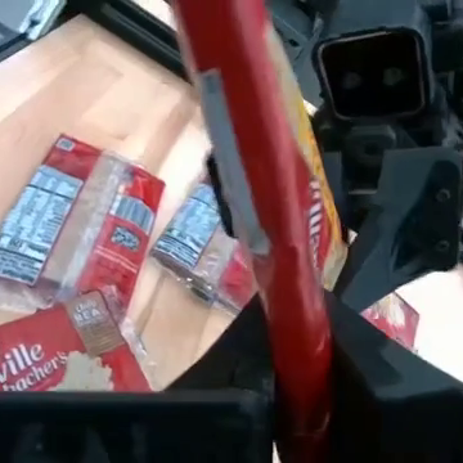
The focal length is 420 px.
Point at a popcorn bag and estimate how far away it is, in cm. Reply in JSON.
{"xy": [66, 250], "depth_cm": 30.7}
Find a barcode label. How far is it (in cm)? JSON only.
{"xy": [129, 210], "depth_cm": 35.8}
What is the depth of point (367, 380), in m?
0.061
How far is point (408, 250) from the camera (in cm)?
17.5
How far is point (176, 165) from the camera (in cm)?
45.1
